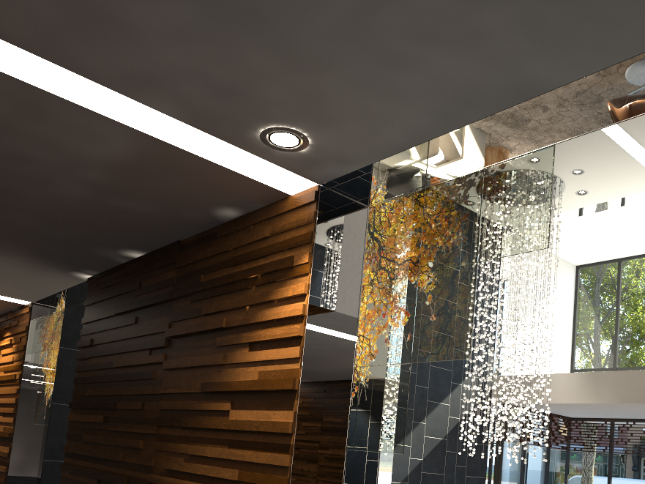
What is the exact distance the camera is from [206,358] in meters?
3.26

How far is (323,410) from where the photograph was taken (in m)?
2.71

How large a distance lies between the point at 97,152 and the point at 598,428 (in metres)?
11.4

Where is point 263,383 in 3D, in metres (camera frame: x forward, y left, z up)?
(2.80, 0.27, -0.63)

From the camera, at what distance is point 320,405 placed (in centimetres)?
270

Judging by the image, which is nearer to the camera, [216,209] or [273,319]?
[273,319]

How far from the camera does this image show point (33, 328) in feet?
20.1

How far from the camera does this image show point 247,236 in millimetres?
3274

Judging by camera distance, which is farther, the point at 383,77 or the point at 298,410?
the point at 298,410

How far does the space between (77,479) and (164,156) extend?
8.80 ft

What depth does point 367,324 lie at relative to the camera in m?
4.25

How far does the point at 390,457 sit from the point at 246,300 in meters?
6.48

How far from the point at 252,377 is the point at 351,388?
0.47m

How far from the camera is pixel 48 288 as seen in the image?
5526mm

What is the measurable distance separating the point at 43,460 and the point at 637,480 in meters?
9.94

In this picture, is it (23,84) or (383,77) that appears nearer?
(383,77)

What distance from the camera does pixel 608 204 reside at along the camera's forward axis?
33.7ft

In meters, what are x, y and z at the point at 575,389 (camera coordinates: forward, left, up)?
(9.79, -4.05, -2.32)

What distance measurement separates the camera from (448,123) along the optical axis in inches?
92.7

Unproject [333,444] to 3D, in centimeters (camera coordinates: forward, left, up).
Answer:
(270, -5, -89)

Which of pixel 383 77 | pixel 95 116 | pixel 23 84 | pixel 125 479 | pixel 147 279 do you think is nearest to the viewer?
pixel 383 77

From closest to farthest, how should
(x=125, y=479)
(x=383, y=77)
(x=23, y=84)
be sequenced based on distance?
(x=383, y=77) < (x=23, y=84) < (x=125, y=479)

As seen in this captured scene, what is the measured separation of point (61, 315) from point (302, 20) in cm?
522
